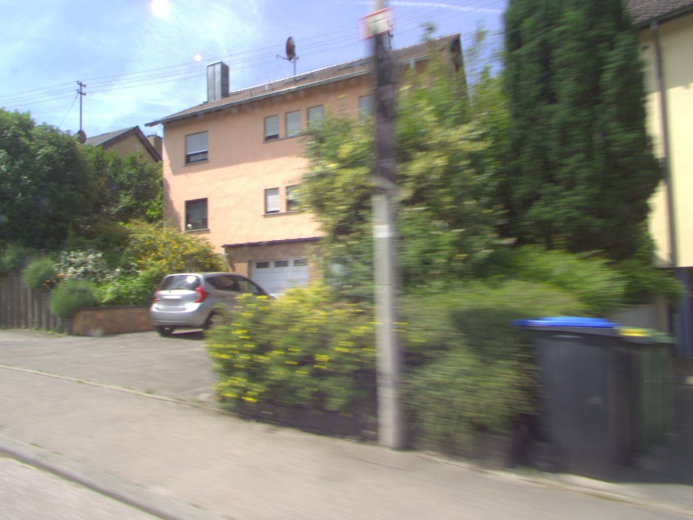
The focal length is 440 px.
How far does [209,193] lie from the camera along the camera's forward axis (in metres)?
18.3

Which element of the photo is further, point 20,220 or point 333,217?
point 20,220

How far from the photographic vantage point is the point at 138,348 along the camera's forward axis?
27.0 feet

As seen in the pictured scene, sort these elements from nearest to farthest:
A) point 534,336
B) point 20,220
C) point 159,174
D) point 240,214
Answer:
point 534,336, point 20,220, point 240,214, point 159,174

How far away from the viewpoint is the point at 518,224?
6.72 metres

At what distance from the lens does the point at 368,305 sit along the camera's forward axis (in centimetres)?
525

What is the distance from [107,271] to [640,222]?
11.8 meters

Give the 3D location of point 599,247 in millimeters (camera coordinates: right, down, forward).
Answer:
(3491, -168, 6375)

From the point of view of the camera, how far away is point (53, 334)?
9757mm

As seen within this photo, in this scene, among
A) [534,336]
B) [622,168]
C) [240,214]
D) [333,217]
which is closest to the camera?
[534,336]

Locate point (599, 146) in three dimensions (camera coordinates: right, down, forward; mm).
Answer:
(3396, -1474, 6228)

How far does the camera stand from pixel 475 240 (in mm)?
5147

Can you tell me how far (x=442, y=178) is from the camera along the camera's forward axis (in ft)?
18.1

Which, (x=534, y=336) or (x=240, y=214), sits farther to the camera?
(x=240, y=214)

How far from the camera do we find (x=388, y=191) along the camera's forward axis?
358 centimetres

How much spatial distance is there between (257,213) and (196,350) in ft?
32.1

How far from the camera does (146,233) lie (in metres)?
13.9

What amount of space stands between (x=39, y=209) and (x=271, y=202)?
777cm

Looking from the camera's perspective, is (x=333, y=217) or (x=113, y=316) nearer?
(x=333, y=217)

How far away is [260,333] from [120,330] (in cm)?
832

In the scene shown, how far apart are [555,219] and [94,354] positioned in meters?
7.51

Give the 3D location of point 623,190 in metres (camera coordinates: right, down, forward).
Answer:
(3.73, -0.90, 6.28)

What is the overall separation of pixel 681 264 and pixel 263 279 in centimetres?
1168
